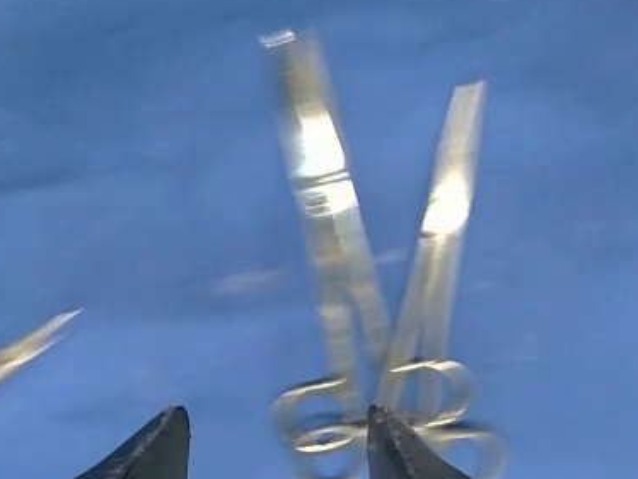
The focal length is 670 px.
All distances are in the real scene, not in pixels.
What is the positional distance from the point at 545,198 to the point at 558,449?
0.093 m

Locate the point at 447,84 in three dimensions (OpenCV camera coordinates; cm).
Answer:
(3.5, -4.2, 18.4)

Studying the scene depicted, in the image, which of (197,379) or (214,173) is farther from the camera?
(197,379)

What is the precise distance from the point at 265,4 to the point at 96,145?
60 millimetres

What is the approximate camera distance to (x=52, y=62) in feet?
0.576

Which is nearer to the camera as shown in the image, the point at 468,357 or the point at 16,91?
the point at 16,91

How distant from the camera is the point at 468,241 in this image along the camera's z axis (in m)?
0.201

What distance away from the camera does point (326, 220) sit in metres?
0.197

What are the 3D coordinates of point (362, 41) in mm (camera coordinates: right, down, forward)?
(11, -51, 179)

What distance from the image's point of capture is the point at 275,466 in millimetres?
227

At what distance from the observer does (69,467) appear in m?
0.224

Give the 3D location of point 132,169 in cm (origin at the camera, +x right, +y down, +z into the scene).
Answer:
(-5.3, -1.9, 19.0)

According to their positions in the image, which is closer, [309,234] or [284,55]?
[284,55]

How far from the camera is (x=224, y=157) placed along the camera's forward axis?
0.189 metres

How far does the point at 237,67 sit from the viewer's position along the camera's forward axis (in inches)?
7.05

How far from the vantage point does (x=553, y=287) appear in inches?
8.15

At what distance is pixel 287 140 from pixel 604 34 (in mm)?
88

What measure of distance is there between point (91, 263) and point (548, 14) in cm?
14.5

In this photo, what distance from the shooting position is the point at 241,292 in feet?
0.669

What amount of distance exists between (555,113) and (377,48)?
0.174ft

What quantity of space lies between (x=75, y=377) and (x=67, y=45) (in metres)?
0.103
